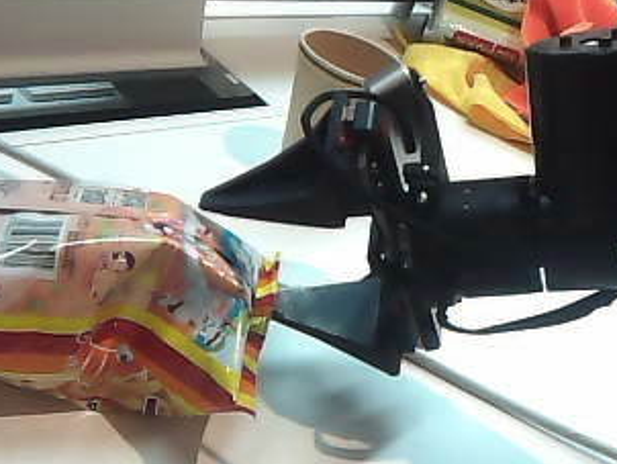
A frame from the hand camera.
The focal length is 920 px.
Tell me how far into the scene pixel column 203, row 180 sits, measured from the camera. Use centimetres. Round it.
64 centimetres
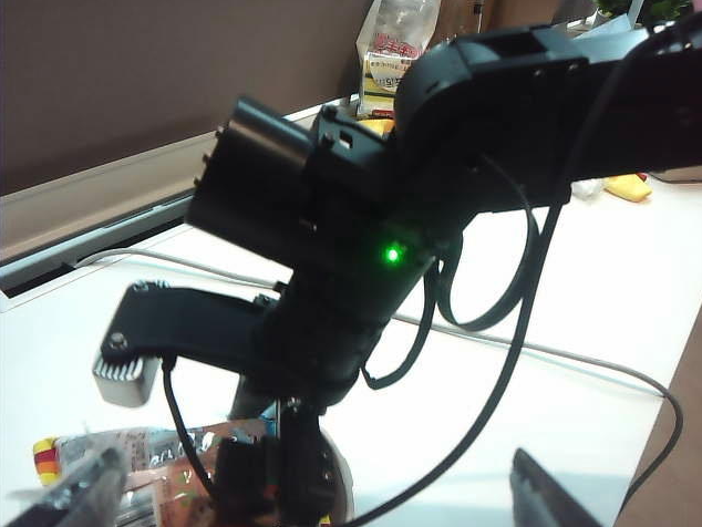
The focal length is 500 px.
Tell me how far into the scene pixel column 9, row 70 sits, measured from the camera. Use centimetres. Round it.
52 centimetres
